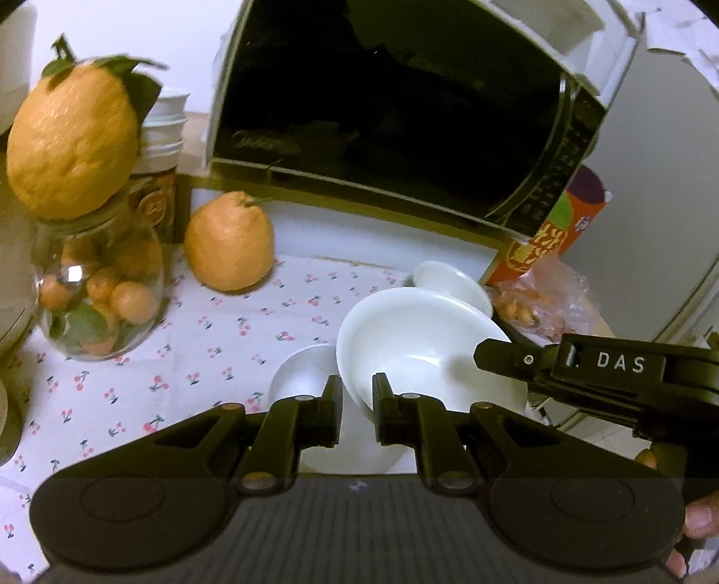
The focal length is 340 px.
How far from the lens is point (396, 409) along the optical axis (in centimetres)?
10.5

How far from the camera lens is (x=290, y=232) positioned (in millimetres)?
400

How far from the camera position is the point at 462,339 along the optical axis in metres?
0.21

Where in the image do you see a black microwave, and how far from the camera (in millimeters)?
(382, 108), 270 millimeters

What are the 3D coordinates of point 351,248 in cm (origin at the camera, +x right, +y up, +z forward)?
(-0.6, 7.4, 43.7)

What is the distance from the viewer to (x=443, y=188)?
345mm

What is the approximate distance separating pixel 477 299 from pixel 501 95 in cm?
25.6

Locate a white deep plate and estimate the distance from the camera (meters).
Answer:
[418,333], 0.217 meters

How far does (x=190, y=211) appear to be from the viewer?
0.34 m

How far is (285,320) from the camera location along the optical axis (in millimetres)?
325

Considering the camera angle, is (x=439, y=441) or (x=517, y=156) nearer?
(x=439, y=441)

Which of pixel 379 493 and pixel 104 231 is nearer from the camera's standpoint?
pixel 379 493

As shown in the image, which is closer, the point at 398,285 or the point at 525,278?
the point at 398,285

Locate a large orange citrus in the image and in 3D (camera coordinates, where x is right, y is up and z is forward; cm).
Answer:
(229,241), at (-11.1, 5.6, 27.6)

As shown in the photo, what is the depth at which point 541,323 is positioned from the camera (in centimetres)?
60.3

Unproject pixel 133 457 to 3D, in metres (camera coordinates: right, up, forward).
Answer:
(-0.050, -0.035, 0.057)

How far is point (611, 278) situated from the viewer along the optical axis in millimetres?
607

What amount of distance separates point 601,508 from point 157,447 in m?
0.10

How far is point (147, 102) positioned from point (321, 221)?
26.0 centimetres

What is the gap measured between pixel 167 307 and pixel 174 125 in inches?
6.58
